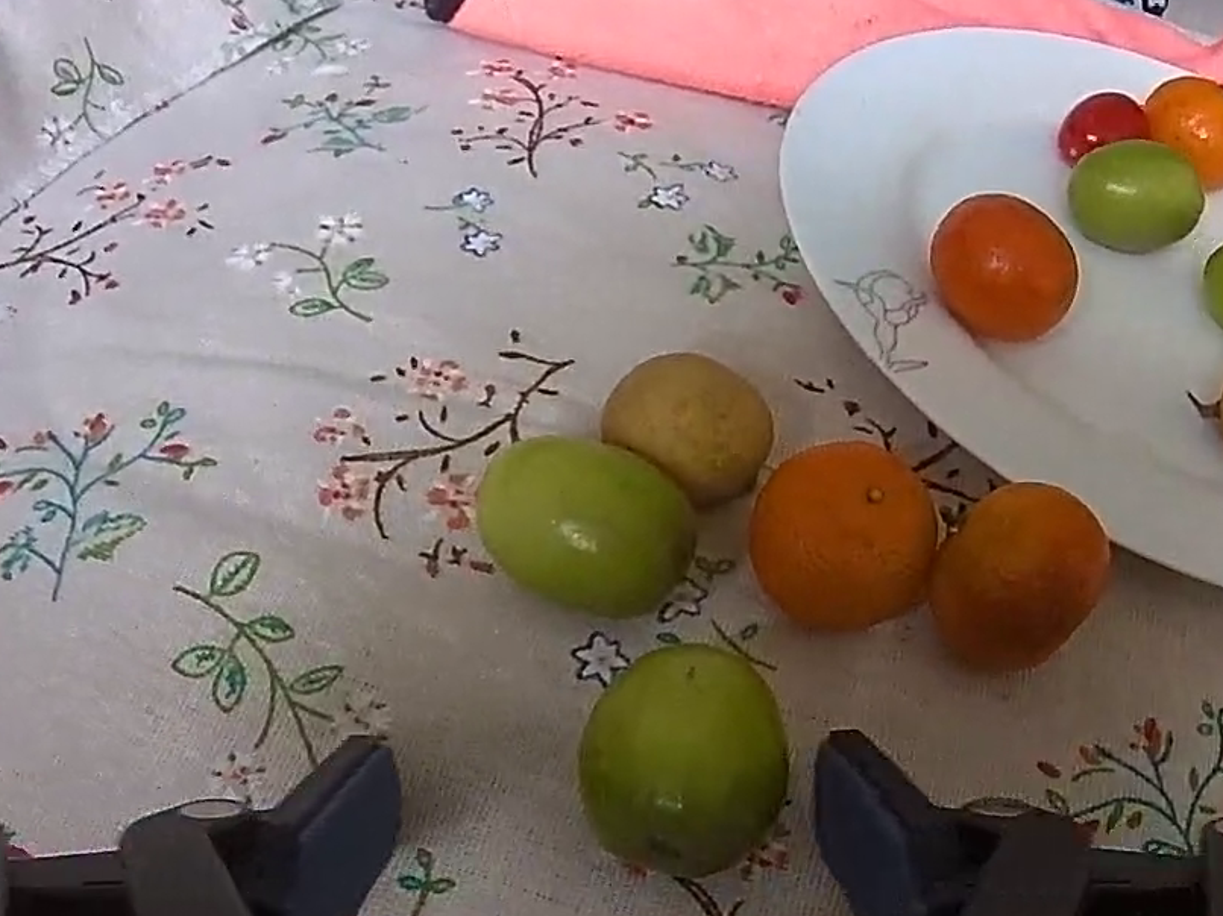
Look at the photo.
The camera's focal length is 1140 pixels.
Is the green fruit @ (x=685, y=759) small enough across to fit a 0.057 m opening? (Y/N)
Y

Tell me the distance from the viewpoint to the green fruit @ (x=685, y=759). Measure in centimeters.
15 cm or so.

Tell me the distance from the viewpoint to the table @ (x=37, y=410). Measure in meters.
The depth is 0.21 m.

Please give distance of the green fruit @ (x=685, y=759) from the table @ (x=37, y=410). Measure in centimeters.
roughly 15 cm

